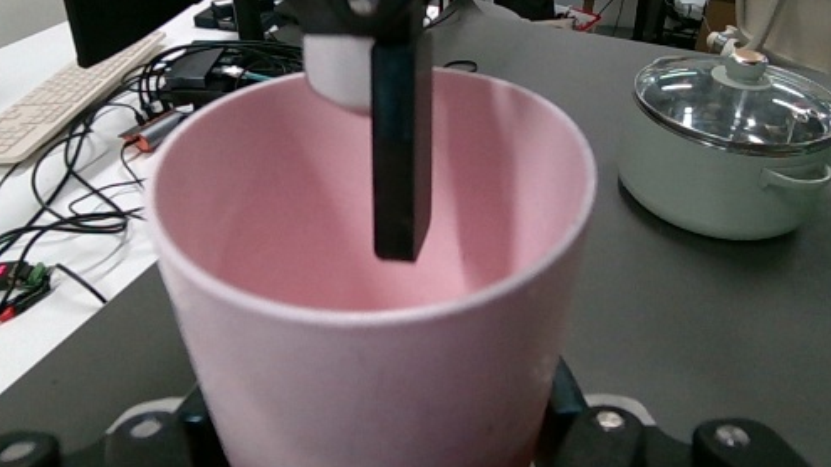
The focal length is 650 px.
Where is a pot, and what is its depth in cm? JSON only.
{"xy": [731, 136], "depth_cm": 68.9}
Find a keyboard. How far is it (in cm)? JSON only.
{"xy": [37, 116], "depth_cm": 96.7}
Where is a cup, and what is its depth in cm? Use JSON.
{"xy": [376, 388], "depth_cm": 7.8}
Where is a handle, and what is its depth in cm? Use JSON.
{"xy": [769, 178], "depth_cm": 68.3}
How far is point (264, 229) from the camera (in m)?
0.127
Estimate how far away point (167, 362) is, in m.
0.612
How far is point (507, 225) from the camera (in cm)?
13.3
